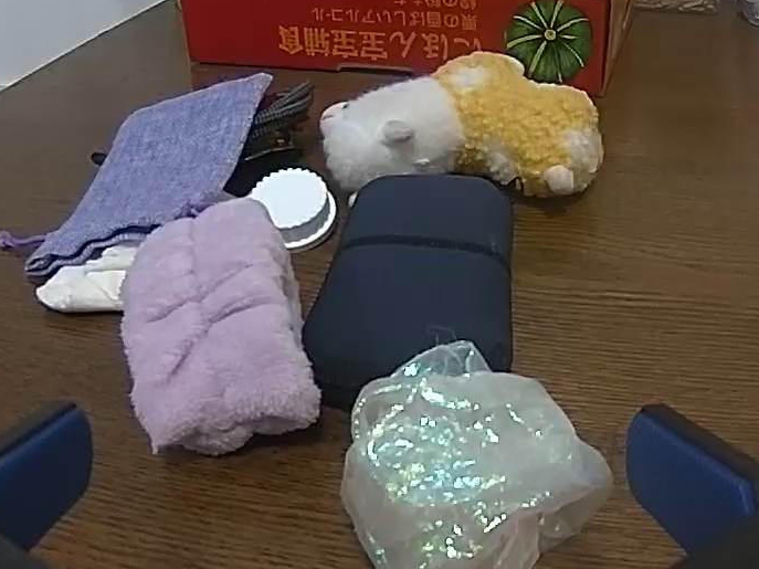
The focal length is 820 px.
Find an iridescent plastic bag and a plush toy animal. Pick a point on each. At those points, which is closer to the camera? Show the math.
Iridescent plastic bag: at (471, 498), depth ~ 17.6 cm
Plush toy animal: at (471, 123), depth ~ 38.9 cm
Comparison: 17.6 < 38.9
Closer: iridescent plastic bag
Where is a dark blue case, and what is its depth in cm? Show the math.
Pixel: (415, 283)
Edges: (319, 292), (512, 293)
Apparent span = sqrt((512 - 319)**2 + (293 - 292)**2) = 193 px
True span ~ 6.9 cm
Distance = focal length * true span / apparent span = 820 * 6.9 / 193 = 29.3 cm
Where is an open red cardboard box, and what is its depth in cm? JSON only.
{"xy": [415, 29], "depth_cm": 54.1}
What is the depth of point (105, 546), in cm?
22.3
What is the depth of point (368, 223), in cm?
32.8
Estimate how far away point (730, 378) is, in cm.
27.1
